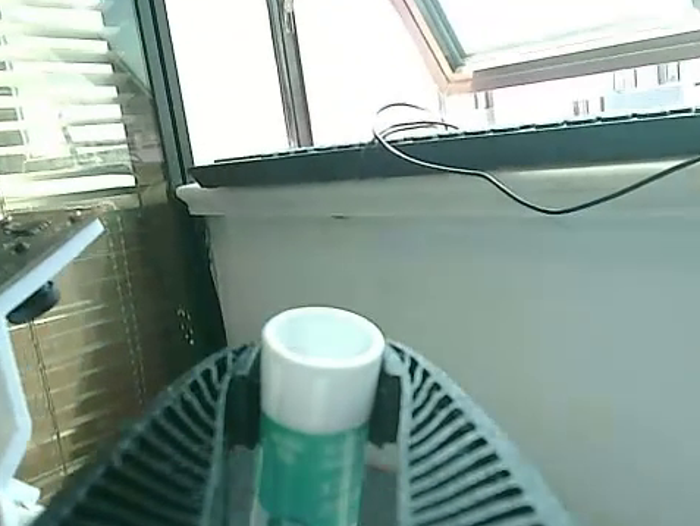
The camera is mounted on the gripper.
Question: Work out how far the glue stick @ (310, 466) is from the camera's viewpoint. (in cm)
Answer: It's roughly 11.6 cm from the lens.

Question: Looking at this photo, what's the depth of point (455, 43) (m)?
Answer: 0.837 m from the camera.

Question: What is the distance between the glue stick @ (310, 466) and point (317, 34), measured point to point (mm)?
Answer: Close to 673 mm.

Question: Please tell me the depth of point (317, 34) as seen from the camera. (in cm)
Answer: Depth: 72.3 cm.

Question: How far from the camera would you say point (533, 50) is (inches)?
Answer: Estimated at 31.1 in.

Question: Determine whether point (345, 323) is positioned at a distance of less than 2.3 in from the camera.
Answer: no

